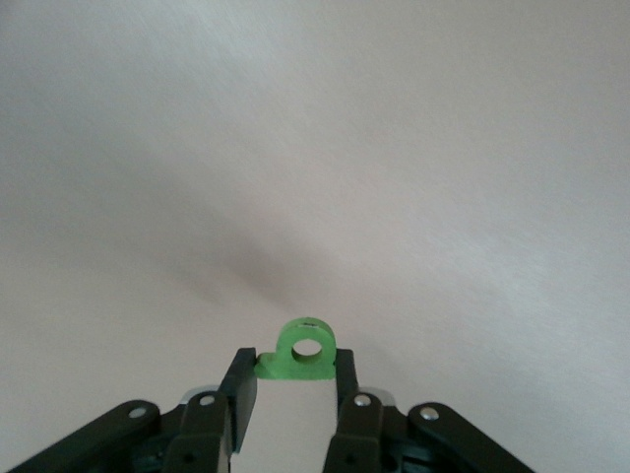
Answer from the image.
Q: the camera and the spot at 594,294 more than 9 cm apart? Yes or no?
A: yes
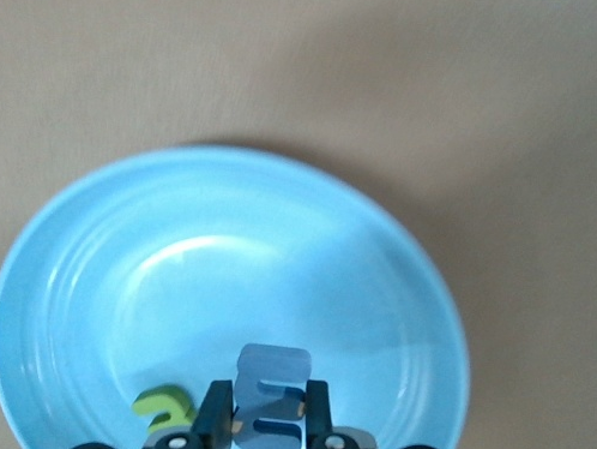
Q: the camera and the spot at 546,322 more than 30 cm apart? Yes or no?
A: no
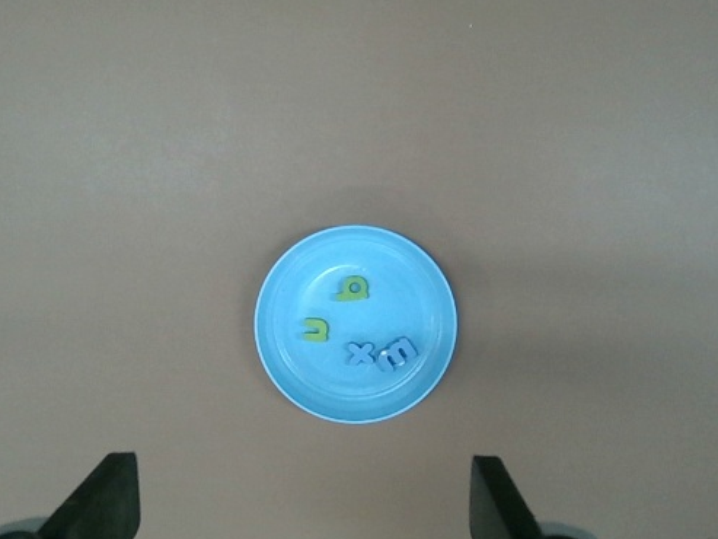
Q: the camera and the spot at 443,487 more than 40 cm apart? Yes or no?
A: yes
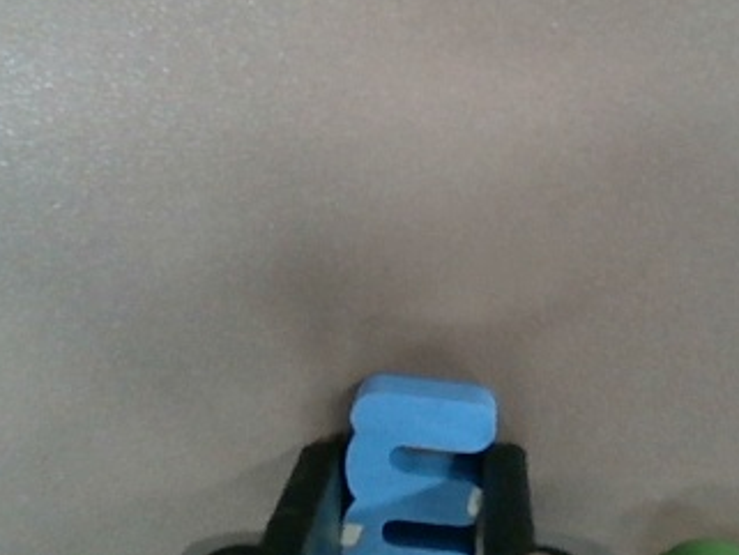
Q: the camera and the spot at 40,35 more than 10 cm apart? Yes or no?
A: yes
